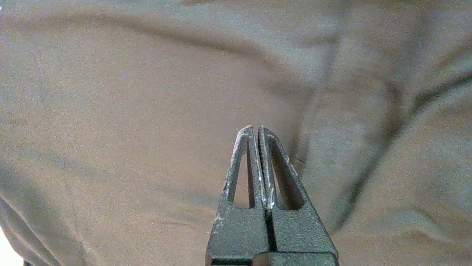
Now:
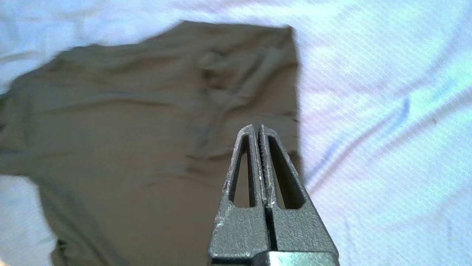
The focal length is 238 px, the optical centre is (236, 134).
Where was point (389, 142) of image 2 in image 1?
out of view
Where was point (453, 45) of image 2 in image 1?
out of view
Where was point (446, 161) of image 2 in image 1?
out of view
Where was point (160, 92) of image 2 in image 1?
[210, 0]
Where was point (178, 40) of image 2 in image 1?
out of view
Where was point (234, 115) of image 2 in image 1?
[449, 117]
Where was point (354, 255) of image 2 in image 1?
out of view
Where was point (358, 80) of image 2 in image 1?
out of view
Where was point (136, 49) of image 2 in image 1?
out of view
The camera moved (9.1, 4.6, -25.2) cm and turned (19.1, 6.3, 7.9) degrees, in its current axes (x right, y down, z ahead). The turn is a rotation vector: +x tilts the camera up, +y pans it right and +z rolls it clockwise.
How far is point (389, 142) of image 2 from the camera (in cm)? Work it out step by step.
Match in image 1: out of view, so can't triangulate
Estimated depth ~ 34.1 cm
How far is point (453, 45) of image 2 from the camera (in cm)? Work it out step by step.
Match in image 1: out of view, so can't triangulate
Estimated depth ~ 32.4 cm
